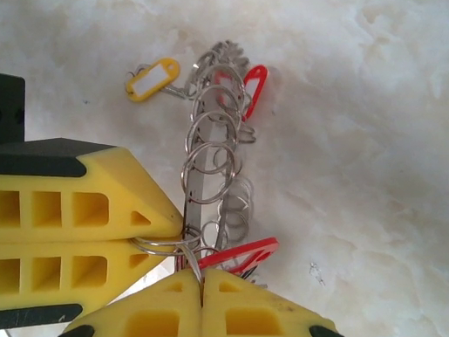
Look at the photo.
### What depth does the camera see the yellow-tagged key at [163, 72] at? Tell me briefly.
Around 28.1 cm.

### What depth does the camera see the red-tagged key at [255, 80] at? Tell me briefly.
Around 26.0 cm.

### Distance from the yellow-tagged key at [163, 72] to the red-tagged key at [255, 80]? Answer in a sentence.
They're about 7.6 cm apart.

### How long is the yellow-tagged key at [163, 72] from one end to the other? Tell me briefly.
Best guess, 4.9 cm.

